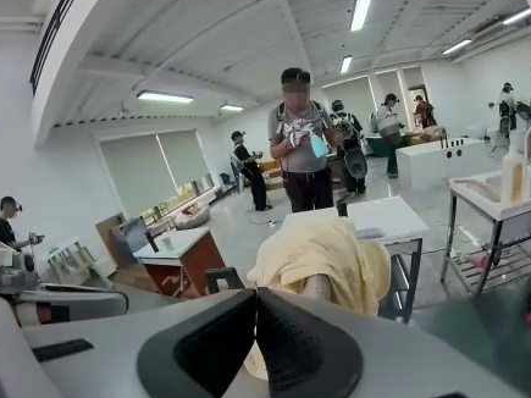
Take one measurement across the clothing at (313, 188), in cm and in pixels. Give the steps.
Physical span ≈ 34.6 cm
Endpoints: (287, 191), (331, 187)
Span in the image = √((331 − 287)² + (191 − 187)²) = 44 px
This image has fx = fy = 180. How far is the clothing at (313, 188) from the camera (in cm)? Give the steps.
Depth = focal length × physical span ÷ span in the image = 180 × 34.6 ÷ 44 = 141.5 cm
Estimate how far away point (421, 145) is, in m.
2.569
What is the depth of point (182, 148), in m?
5.076
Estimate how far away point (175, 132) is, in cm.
488.3
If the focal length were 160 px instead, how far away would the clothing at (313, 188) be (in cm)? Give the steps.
Depth = focal length × physical span ÷ span in the image = 160 × 34.6 ÷ 44 = 125.8 cm
